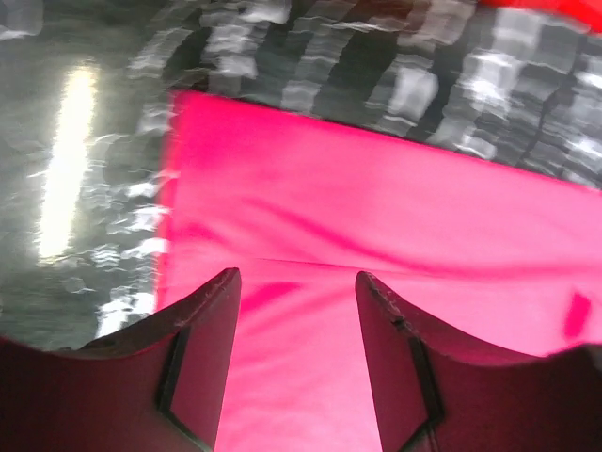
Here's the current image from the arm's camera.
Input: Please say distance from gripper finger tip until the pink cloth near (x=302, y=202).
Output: About 3.4 in straight-line.
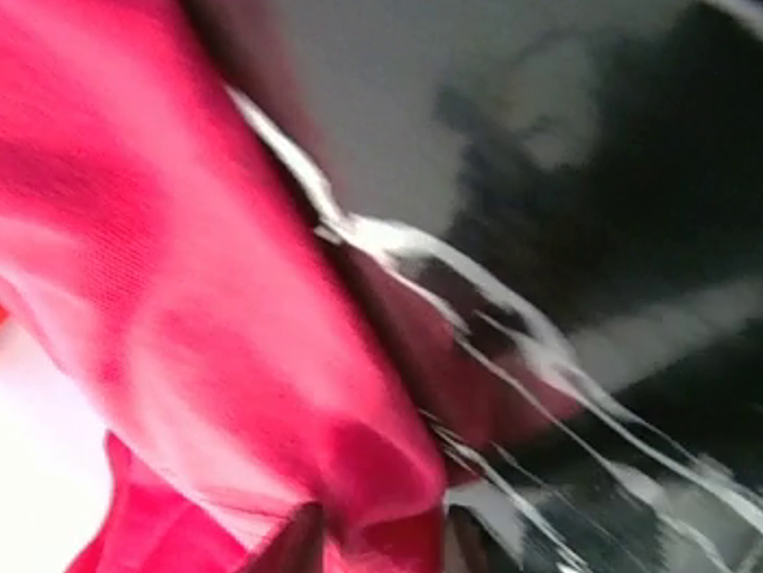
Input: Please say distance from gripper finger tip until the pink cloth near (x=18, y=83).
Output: About 3.5 in straight-line.
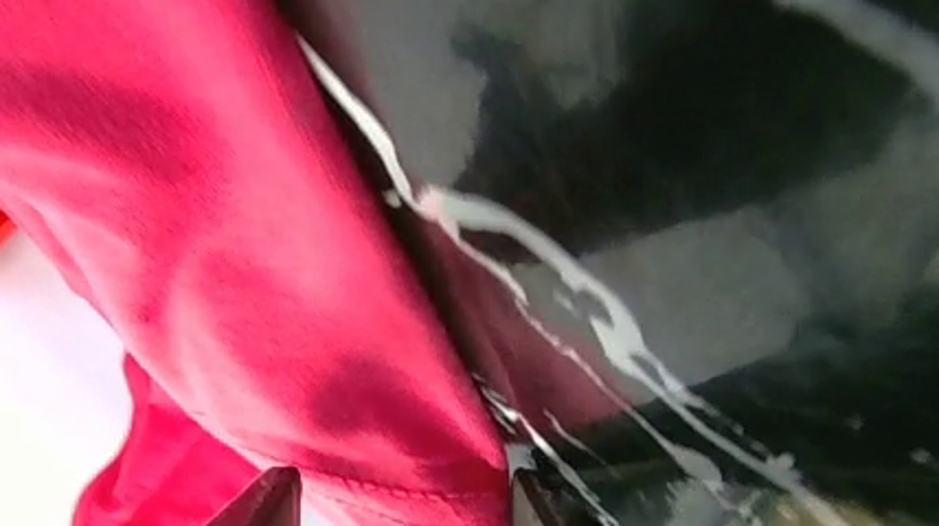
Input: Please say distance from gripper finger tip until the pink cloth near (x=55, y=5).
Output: About 3.6 in straight-line.
